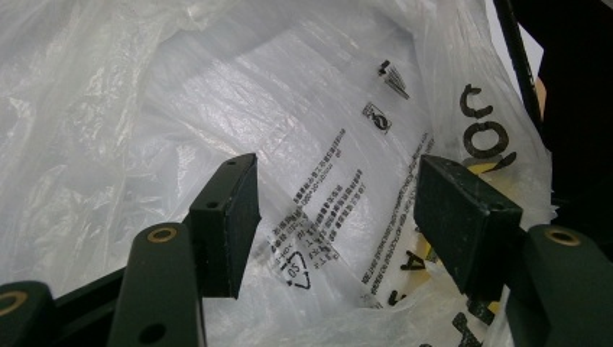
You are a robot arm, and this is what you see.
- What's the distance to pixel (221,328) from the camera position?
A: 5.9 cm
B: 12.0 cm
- B
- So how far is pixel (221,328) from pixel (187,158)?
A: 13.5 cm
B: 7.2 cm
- B
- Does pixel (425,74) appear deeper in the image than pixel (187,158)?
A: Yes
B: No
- A
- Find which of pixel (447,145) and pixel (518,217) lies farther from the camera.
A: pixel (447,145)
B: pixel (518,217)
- A
